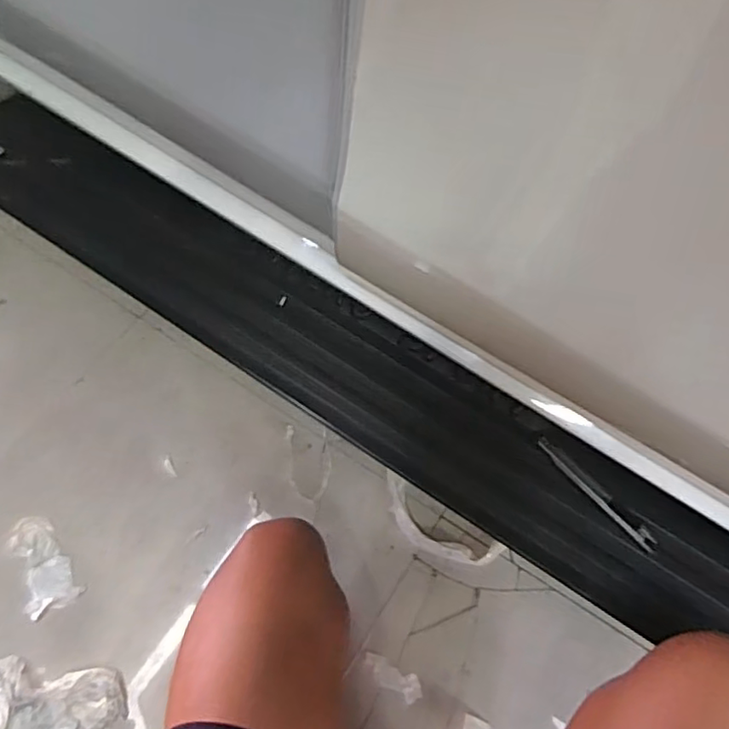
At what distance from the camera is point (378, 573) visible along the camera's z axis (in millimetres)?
873

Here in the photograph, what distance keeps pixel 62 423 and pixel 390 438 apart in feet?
2.07

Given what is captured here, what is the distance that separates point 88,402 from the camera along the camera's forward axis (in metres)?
0.99

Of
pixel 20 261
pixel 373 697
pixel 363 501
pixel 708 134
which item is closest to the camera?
pixel 708 134

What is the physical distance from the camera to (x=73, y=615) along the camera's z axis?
0.83m

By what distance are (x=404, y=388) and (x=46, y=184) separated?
0.45 meters

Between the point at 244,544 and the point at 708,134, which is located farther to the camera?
the point at 244,544

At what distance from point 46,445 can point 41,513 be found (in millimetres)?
119

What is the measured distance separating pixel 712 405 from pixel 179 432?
0.80 m

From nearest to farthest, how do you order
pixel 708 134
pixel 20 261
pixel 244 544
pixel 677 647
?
pixel 708 134 < pixel 677 647 < pixel 244 544 < pixel 20 261

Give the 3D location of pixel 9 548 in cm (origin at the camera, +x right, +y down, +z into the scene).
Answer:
(-51.0, 26.6, 84.6)

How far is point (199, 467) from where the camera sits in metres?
0.93

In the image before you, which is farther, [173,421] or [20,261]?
[20,261]

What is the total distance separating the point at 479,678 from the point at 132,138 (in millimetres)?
804

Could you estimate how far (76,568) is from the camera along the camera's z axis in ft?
2.80

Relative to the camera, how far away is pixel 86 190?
0.68m

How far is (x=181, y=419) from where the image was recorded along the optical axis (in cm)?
96.6

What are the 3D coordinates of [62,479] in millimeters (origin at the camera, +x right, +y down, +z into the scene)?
(-462, 176, 909)

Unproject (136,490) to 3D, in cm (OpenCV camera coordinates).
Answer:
(-34.7, 19.3, 90.5)

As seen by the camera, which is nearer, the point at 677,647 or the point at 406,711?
the point at 677,647

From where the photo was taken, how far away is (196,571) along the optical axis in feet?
2.83

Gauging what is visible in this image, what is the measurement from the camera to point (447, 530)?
914 millimetres

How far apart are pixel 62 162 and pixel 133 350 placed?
0.39m
